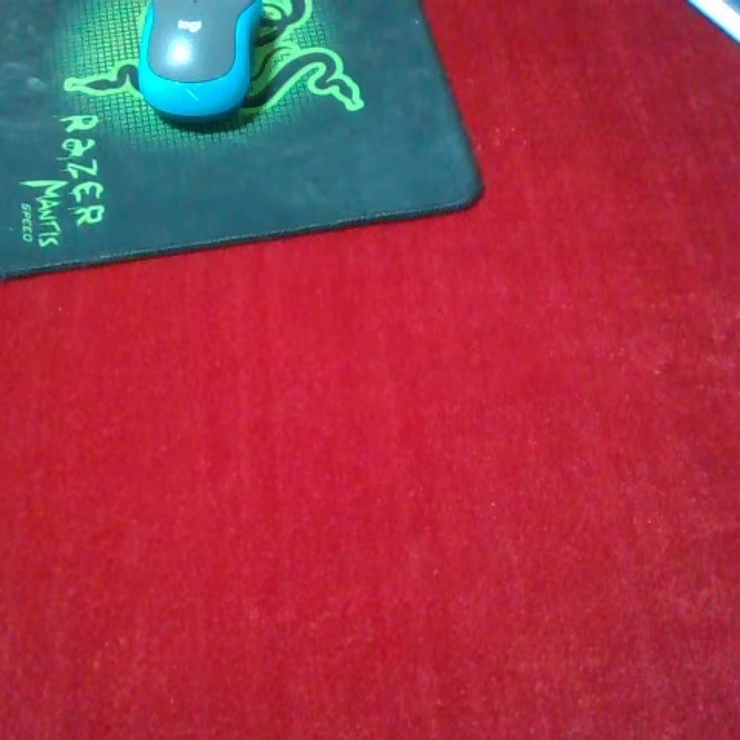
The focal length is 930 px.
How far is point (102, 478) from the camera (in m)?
0.375
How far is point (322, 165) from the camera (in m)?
0.457
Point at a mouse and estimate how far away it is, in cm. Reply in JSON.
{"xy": [198, 42], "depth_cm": 45.0}
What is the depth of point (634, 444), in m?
0.385
